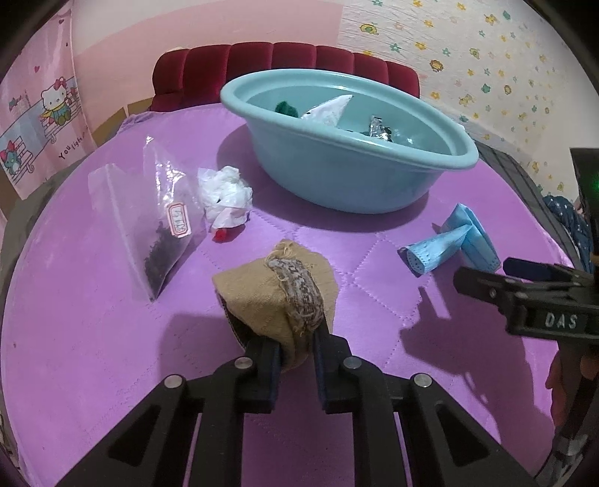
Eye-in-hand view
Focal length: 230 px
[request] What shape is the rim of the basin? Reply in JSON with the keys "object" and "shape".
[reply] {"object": "basin rim", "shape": "round"}
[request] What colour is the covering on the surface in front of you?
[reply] Purple.
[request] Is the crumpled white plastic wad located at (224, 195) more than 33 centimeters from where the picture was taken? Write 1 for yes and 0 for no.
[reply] 0
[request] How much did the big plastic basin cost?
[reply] I can't tell from a photo.
